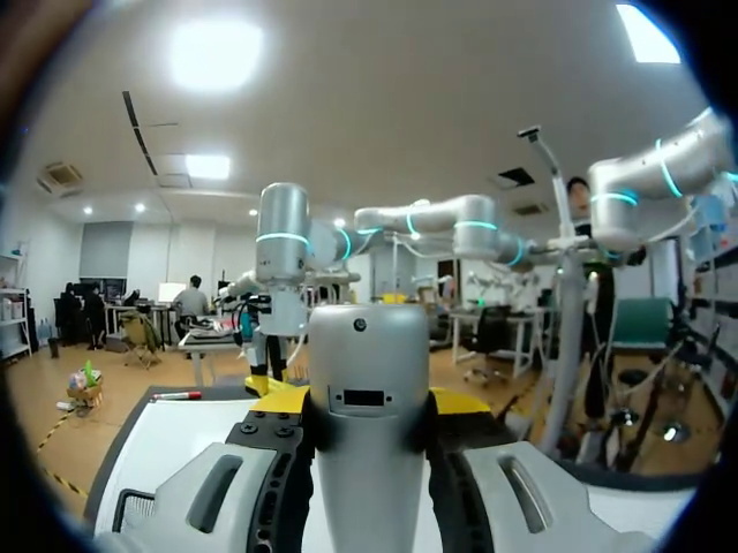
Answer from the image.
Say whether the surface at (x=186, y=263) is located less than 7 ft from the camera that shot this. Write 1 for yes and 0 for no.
0
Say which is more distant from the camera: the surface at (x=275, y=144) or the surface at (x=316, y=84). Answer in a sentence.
The surface at (x=275, y=144) lies farther out.
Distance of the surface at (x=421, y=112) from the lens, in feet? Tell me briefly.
Around 5.8 ft.
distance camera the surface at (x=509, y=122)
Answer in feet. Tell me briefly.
About 5.5 ft.
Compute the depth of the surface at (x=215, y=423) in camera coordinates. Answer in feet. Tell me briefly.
1.2 ft from the camera.
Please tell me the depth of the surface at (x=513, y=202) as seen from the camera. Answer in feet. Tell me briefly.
Estimated at 11.6 ft.
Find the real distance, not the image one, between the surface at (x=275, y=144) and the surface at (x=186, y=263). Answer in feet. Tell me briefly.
Around 10.1 ft.
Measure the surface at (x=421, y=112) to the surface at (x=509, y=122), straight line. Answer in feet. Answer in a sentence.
I get 2.8 ft.
